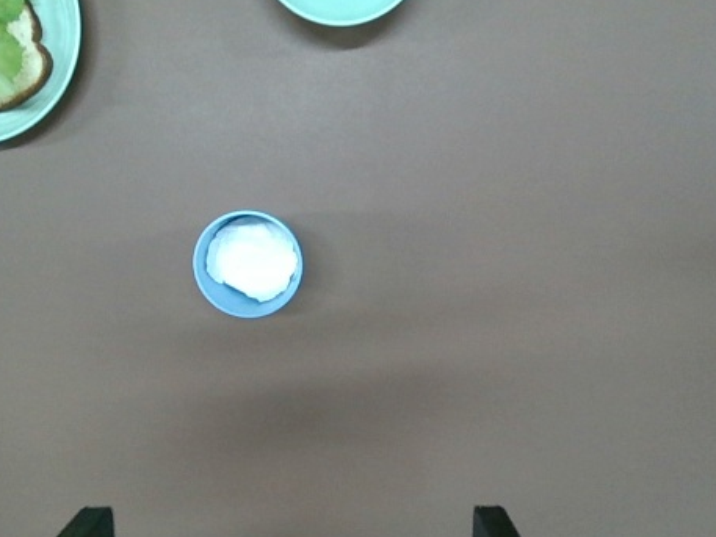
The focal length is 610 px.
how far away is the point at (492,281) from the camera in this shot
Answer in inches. 21.6 in
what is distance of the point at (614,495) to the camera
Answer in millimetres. 591 mm
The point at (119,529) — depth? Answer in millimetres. 566 mm
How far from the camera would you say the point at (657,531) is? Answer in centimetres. 60.0 cm
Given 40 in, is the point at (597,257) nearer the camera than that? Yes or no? yes
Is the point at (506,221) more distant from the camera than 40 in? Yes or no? no
